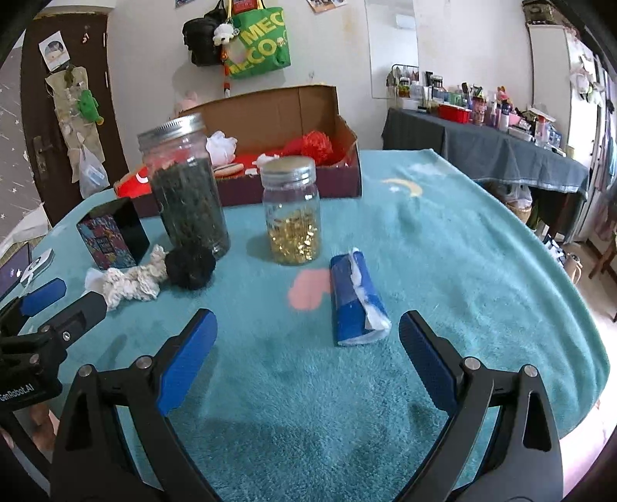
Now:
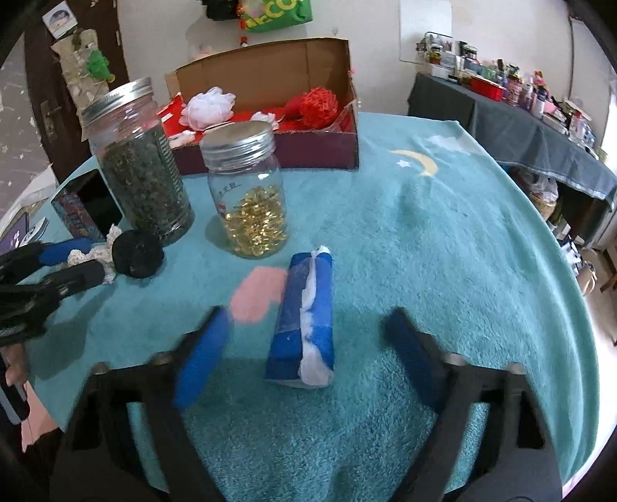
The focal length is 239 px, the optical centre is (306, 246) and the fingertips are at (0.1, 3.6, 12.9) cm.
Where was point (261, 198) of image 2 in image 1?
[305, 215]
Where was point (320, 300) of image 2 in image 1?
[365, 279]
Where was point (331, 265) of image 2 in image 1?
[364, 259]
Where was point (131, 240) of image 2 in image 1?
[186, 253]
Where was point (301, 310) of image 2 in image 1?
[354, 287]
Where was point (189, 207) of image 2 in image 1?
[226, 231]
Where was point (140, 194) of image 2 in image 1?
[193, 214]
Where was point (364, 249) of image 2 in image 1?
[382, 250]
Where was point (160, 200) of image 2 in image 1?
[209, 221]
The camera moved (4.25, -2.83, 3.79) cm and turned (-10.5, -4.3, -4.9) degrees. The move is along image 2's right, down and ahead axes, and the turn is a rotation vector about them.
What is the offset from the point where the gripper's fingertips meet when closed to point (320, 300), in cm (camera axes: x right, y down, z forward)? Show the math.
Same point in image 1: (365, 279)
Lens distortion: small
Corrected for the turn = (365, 279) rotated by (10.5, 4.3, 4.9) degrees = (383, 241)
Disparity in x = 383 - 320 = 63 px
Pixels from centre = 383 - 306 = 77 px
Depth = (focal length * move right - pixels from centre * move ahead) / disparity = (239 * 4.25 - 77 * 3.79) / 63 = (1015.75 - 291.83) / 63 = 723.92 / 63 = 11.5 cm
Right of the camera = (x - centre x) * depth / focal length = (320 - 306) * 11.5 / 239 = 0.7 cm
Down from the camera = (y - centre y) * depth / focal length = (300 - 246) * 11.5 / 239 = 2.6 cm
Offset = (right, down, depth) - fingertips = (0.7, 2.6, 11.5) - (0.1, 3.6, 12.9) = (0.6, -1.0, -1.4) cm
Would closing now pinch that exact spot? maybe
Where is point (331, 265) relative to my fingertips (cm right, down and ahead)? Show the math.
Same point in image 1: (364, 259)
Lens distortion: small
Corrected for the turn = (364, 259) rotated by (10.5, 4.3, 4.9) degrees = (384, 221)
Disparity in x = 384 - 331 = 53 px
Pixels from centre = 384 - 306 = 78 px
Depth = (focal length * move right - pixels from centre * move ahead) / disparity = (239 * 4.25 - 78 * 3.79) / 53 = (1015.75 - 295.62) / 53 = 720.13 / 53 = 13.6 cm
Right of the camera = (x - centre x) * depth / focal length = (331 - 306) * 13.6 / 239 = 1.4 cm
Down from the camera = (y - centre y) * depth / focal length = (265 - 246) * 13.6 / 239 = 1.1 cm
Offset = (right, down, depth) - fingertips = (1.4, 1.1, 13.6) - (0.1, 3.6, 12.9) = (1.3, -2.5, 0.7) cm
Would closing now pinch that exact spot? no
